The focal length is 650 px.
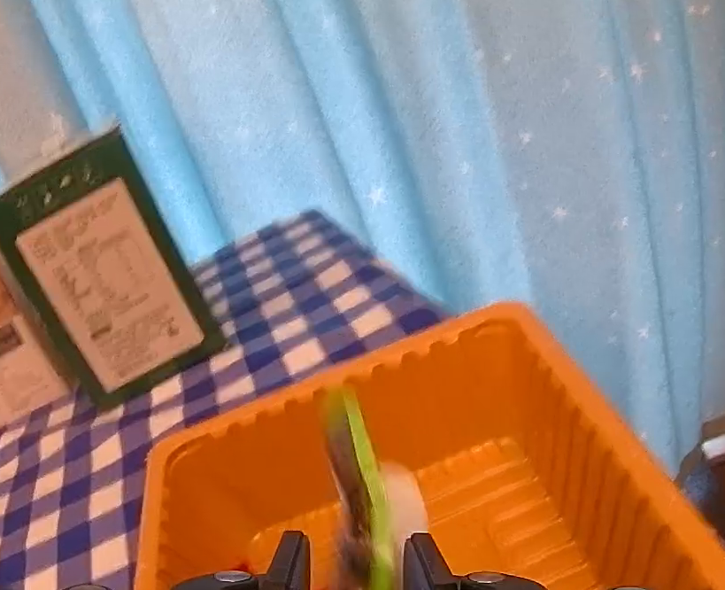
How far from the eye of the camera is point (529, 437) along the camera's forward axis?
0.331m

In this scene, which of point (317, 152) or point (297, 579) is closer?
point (297, 579)

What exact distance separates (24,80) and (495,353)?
0.628 m

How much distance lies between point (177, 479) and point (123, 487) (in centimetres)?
12.7

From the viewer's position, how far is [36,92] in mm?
680

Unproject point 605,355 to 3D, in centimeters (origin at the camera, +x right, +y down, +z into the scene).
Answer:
(36.4, 8.4, 94.8)

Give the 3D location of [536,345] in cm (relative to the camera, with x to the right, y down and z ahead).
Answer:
(8.3, 2.3, 31.0)

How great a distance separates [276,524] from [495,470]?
0.409 ft

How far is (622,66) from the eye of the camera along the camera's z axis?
761 mm

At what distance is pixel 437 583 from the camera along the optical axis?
3.91 inches

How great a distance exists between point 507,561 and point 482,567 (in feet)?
0.041

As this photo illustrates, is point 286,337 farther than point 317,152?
No

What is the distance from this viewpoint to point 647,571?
0.701ft

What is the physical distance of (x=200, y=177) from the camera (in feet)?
2.643

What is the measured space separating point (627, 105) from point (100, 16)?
670mm

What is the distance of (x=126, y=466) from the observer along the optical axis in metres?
0.449

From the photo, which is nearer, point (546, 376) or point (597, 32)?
point (546, 376)

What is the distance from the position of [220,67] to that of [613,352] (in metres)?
0.670

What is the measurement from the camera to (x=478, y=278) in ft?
2.981

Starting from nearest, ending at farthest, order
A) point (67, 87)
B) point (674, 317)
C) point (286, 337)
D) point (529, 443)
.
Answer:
point (529, 443), point (286, 337), point (67, 87), point (674, 317)

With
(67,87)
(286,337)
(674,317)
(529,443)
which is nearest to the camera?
(529,443)

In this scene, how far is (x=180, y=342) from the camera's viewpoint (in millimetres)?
537

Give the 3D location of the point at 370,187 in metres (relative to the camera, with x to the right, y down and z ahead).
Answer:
(0.011, -0.142, 0.868)
